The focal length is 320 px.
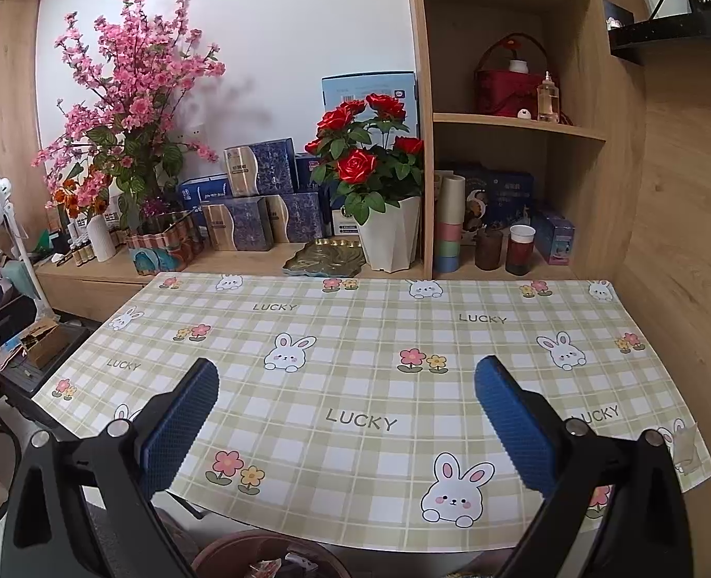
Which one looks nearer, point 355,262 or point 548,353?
point 548,353

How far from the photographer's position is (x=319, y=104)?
900 millimetres

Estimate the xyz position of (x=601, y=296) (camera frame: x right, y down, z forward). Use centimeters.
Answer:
(56.7, 2.5, 58.0)

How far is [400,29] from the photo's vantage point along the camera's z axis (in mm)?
731

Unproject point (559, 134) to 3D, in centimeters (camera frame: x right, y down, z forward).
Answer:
(58.8, -43.1, 70.0)

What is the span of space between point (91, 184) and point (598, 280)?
143.2 cm

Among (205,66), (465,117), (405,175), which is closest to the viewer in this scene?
(465,117)

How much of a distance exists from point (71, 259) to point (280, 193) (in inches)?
48.40

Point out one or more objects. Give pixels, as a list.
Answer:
- round brown trash bin [215,556]
- small pale scrap [686,452]

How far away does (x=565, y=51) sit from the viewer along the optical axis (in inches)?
20.96

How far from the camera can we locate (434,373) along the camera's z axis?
1.534ft

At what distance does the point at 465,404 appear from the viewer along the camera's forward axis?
1.342 ft

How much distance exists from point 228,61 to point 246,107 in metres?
0.20

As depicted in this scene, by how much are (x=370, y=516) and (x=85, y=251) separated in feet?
4.98

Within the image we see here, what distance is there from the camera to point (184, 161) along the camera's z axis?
3.529ft

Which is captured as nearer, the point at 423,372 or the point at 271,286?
the point at 423,372

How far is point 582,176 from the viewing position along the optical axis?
622 millimetres

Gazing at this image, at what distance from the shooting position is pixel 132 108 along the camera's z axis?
1.822 ft
